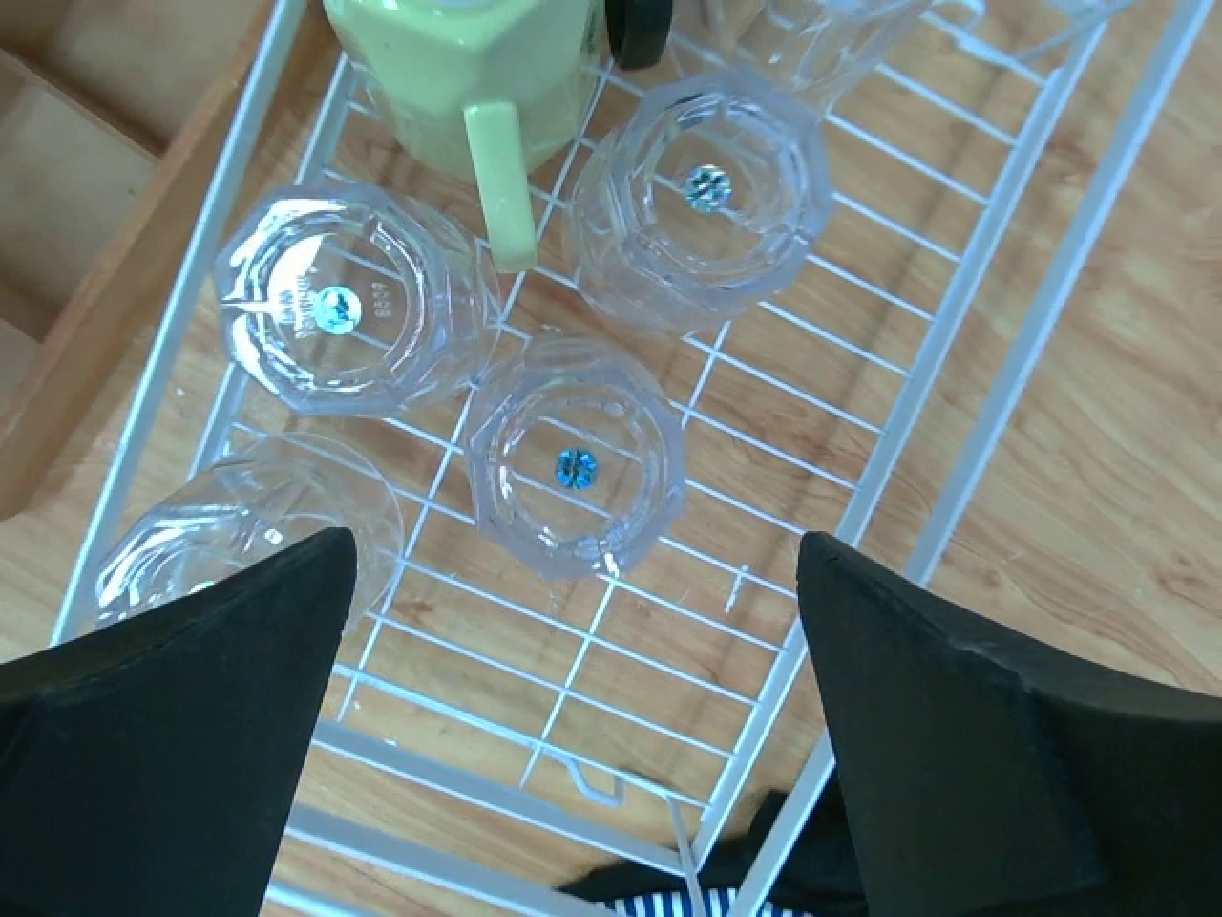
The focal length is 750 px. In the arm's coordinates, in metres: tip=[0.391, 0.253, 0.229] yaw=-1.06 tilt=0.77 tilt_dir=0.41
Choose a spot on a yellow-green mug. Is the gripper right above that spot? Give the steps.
Yellow-green mug: at (468, 67)
Where the gripper would land: (558, 493)
Offset right in the picture ≈ -0.023 m
Offset up in the picture ≈ 0.113 m
Picture right, in the arm's axes = (cos(yaw), sin(yaw)) = (cos(-1.06), sin(-1.06)) = (0.489, -0.872)
Picture up, in the arm's axes = (-sin(yaw), cos(yaw)) = (0.872, 0.489)
Move = offset right * picture right + offset up * picture up = -0.023 * (0.489, -0.872) + 0.113 * (0.872, 0.489) = (0.087, 0.075) m
New position = tip + move = (0.391, 0.253) + (0.087, 0.075) = (0.478, 0.328) m
Distance to move = sqrt(0.087^2 + 0.075^2) = 0.115 m
Lined up (within 0.02 m)? 0.115 >= 0.02, so no
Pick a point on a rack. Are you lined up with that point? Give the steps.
Rack: at (923, 379)
Where the gripper would land: (558, 493)
Offset right in the picture ≈ 0.153 m
Offset up in the picture ≈ 0.034 m
Picture right, in the arm's axes = (cos(yaw), sin(yaw)) = (cos(-1.06), sin(-1.06)) = (0.489, -0.872)
Picture up, in the arm's axes = (-sin(yaw), cos(yaw)) = (0.872, 0.489)
Move = offset right * picture right + offset up * picture up = 0.153 * (0.489, -0.872) + 0.034 * (0.872, 0.489) = (0.104, -0.117) m
New position = tip + move = (0.391, 0.253) + (0.104, -0.117) = (0.495, 0.136) m
Distance to move = sqrt(0.104^2 + (-0.117)^2) = 0.157 m
Lined up (within 0.02 m)? 0.157 >= 0.02, so no
